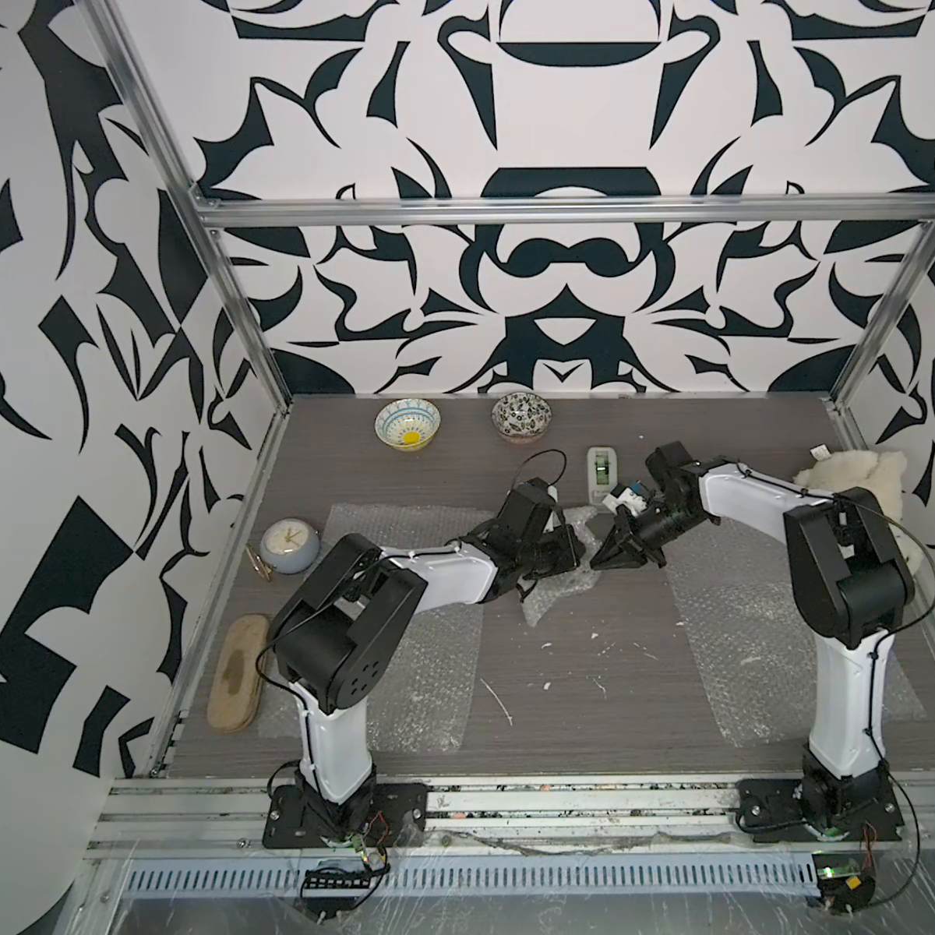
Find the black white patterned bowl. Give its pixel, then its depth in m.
(520, 418), 1.164 m
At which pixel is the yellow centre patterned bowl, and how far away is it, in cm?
(408, 425), 116.3 cm
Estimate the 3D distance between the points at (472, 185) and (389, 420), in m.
0.45
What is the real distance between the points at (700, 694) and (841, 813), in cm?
22.8
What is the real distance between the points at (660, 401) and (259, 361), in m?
0.82
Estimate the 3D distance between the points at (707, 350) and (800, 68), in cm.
49.9
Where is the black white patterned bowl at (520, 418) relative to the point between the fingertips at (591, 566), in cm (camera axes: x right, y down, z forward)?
-11.8, -24.7, 24.2
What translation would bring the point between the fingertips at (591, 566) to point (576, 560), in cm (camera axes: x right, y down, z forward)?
-3.0, -2.3, -8.0
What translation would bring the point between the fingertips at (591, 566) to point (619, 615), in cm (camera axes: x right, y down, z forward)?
4.4, 8.0, 0.9
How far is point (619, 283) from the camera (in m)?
1.07
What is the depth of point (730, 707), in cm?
83.6
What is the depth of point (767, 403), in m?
1.25
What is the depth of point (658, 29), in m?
0.77
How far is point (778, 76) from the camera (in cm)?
82.1
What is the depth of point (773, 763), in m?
0.80
